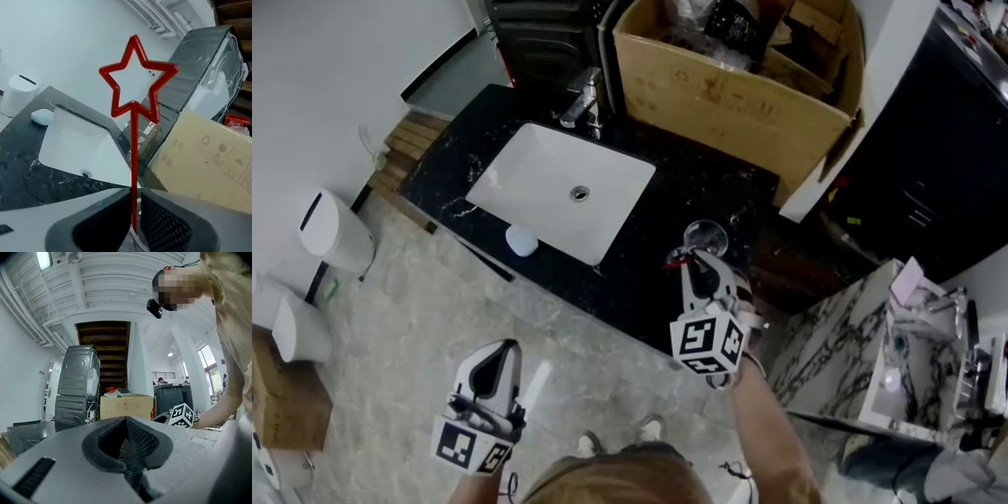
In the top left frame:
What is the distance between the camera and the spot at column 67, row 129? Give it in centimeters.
Looks like 58.3cm.
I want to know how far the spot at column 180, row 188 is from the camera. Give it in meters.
The spot at column 180, row 188 sits about 0.403m away.
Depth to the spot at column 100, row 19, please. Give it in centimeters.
The camera is 209.5cm from the spot at column 100, row 19.
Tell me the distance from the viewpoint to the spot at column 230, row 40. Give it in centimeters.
77.5cm or so.
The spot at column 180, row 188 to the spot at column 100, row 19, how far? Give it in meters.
Just about 2.806m.
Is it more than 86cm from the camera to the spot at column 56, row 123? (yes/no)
No.
